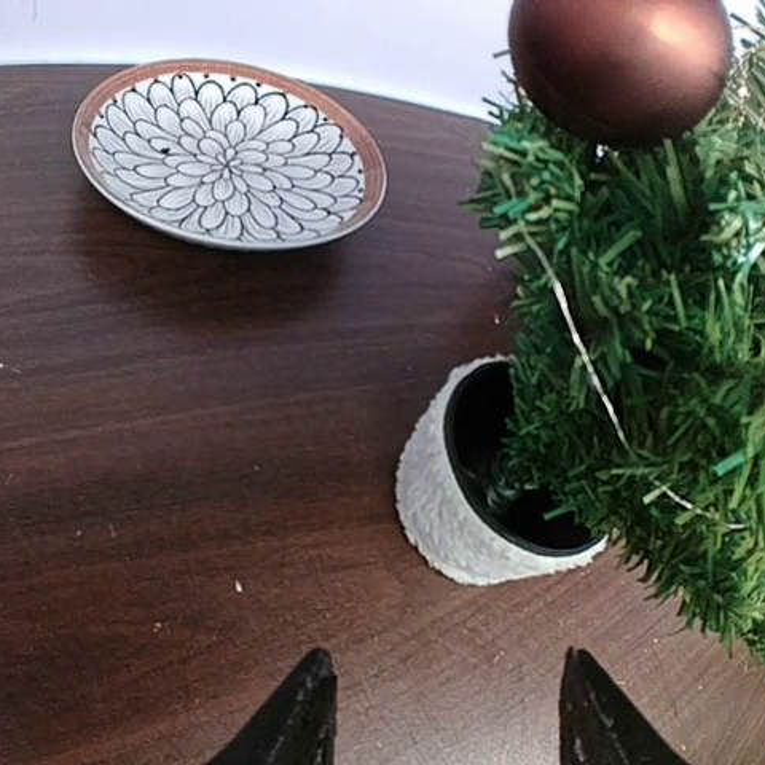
Carrying the patterned plate at pixel x=227, y=155 to the brown bauble means a horizontal move to the right in the frame.
Pushing the patterned plate at pixel x=227, y=155 to the brown bauble moves it, in depth from the camera, closer
